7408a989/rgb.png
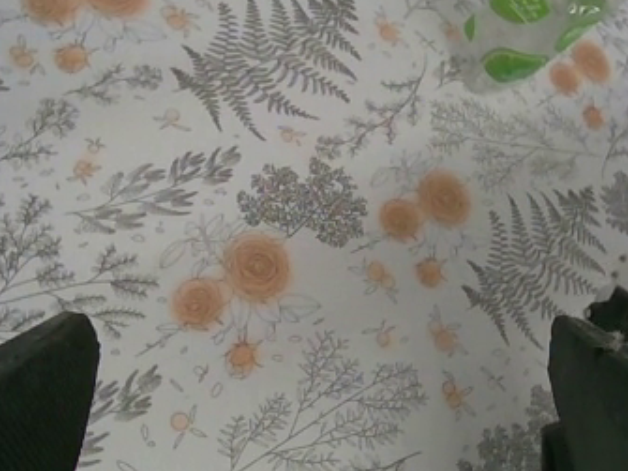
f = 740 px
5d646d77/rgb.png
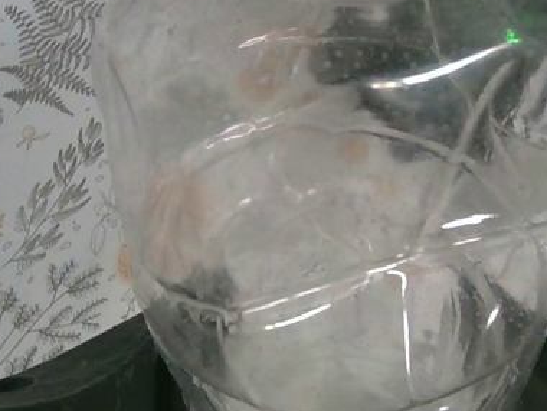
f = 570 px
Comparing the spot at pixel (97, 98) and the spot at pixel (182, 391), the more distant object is the spot at pixel (97, 98).
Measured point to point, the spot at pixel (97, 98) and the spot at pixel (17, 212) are 4 in apart.
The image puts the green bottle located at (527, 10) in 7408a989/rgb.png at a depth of 19 in.
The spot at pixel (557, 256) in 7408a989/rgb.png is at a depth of 21 in.
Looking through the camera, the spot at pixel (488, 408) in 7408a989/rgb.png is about 18 in away.
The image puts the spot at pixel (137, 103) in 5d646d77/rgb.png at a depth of 14 in.
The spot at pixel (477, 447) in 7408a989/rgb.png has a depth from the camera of 18 in.
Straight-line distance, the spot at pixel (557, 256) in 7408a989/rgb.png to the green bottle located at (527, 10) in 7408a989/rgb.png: 7 in.
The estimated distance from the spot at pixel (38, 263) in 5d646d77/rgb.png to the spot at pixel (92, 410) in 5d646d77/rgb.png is 13 in.
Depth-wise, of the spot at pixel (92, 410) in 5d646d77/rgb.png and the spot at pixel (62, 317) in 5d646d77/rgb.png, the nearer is the spot at pixel (92, 410) in 5d646d77/rgb.png.
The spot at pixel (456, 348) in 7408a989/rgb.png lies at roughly 18 in from the camera.
